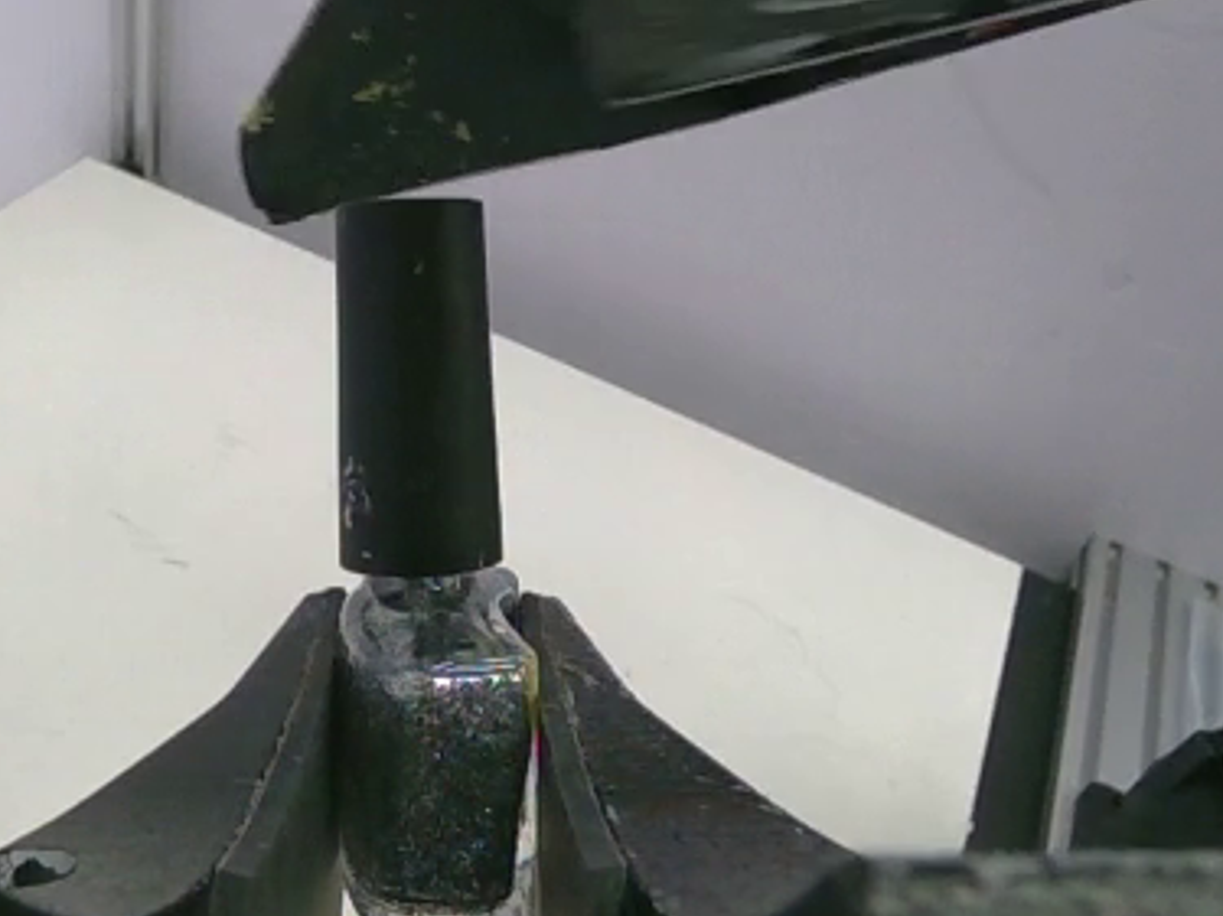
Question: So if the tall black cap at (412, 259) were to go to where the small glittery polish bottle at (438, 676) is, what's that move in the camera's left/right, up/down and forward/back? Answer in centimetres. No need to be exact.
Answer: right: 0 cm, down: 4 cm and back: 0 cm

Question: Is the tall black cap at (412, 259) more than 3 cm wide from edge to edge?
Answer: nope

